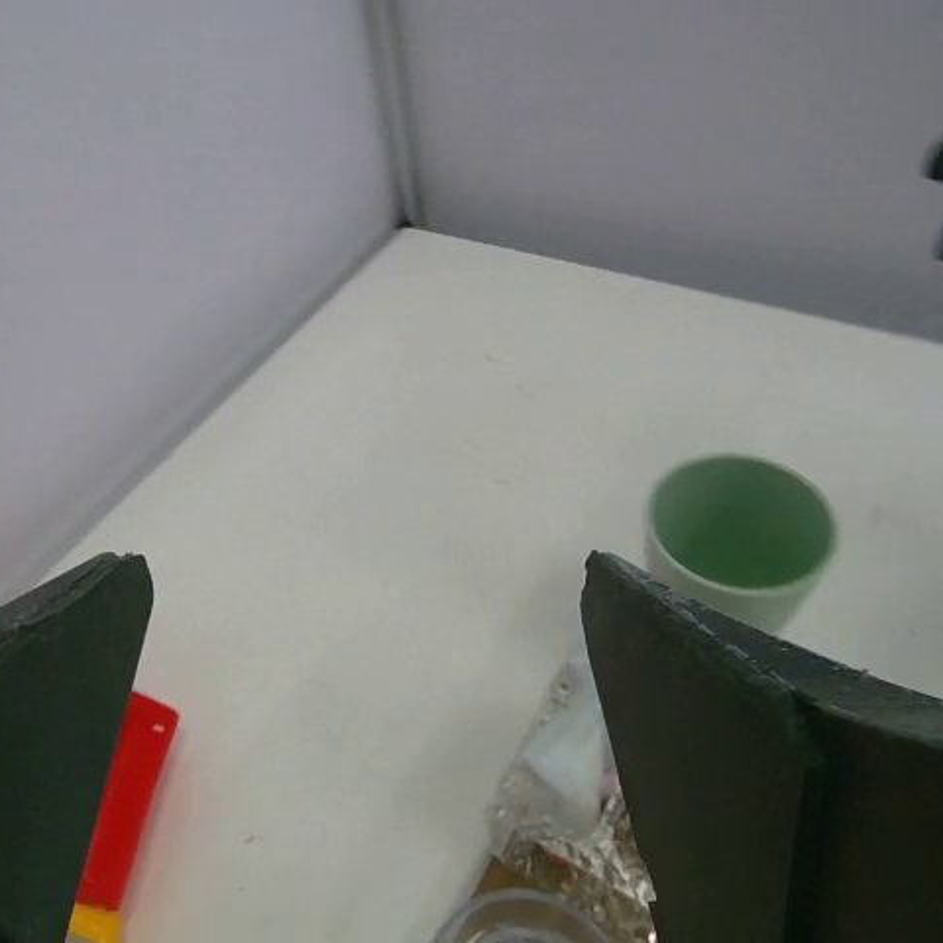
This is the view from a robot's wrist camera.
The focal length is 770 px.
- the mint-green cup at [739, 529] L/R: Right.
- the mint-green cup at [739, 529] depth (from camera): 16.8 inches.
